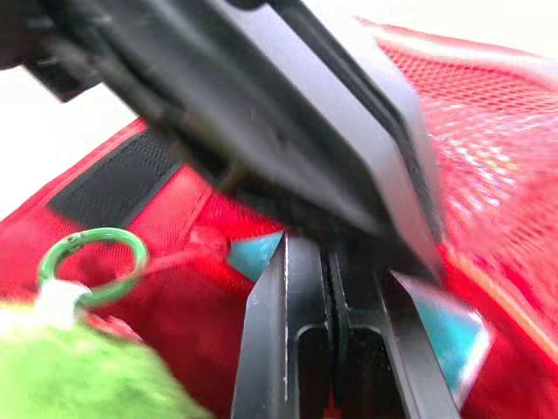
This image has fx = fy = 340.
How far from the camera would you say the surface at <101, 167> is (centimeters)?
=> 14.5cm
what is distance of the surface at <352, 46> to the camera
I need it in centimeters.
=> 6.3cm
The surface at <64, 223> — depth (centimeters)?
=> 12.1cm
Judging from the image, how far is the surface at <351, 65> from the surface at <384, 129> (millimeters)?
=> 13mm
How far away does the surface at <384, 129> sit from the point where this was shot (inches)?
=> 2.5in
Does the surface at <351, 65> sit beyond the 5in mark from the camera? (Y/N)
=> N
